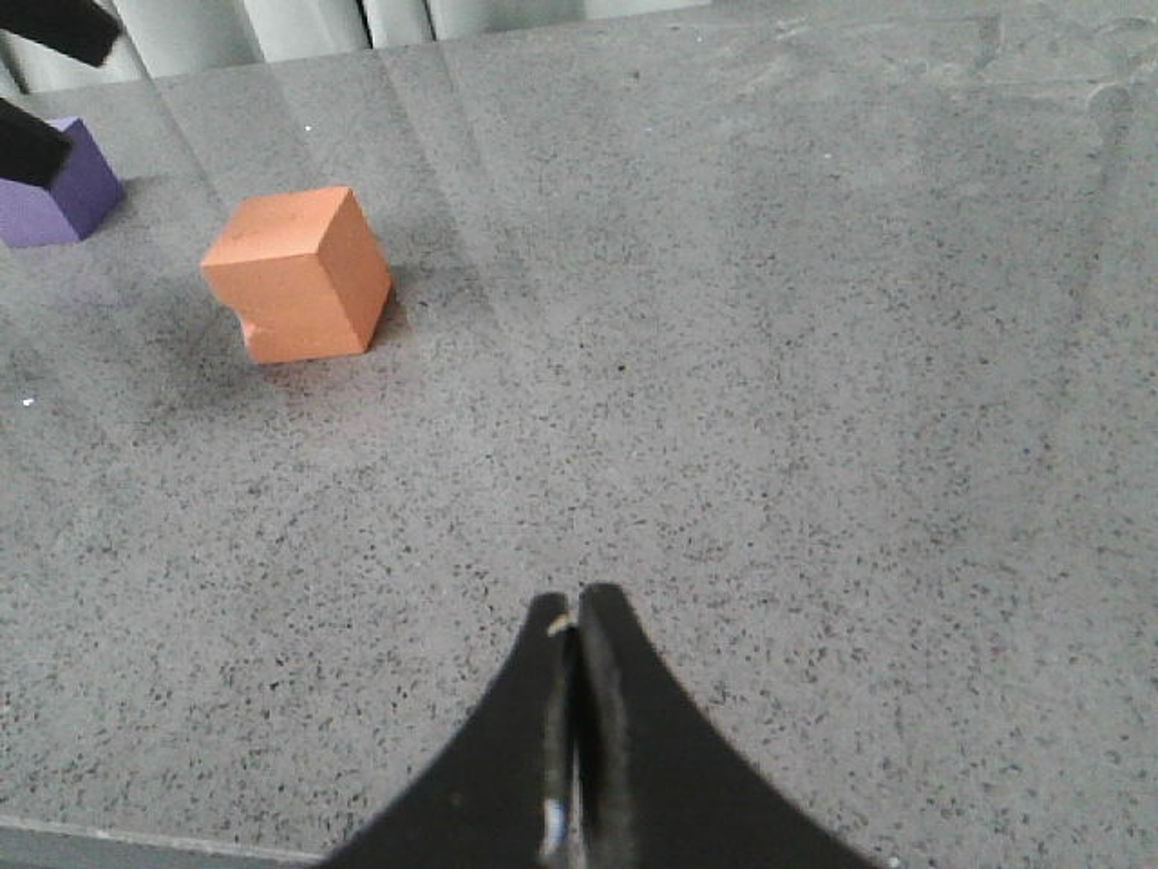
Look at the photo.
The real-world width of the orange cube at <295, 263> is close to 3.4 in.
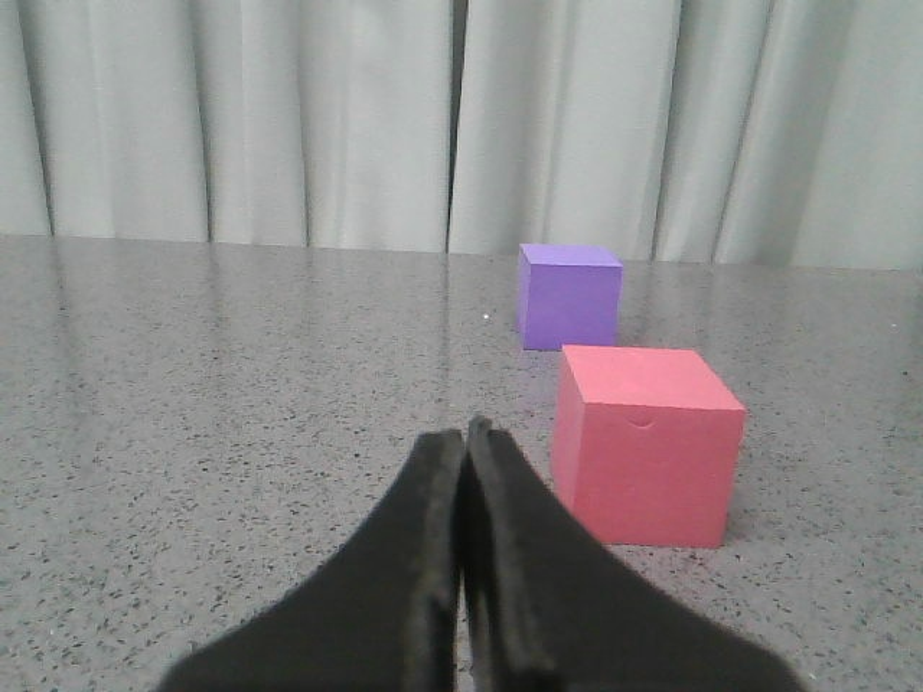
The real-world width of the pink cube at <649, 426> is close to 3.1 in.
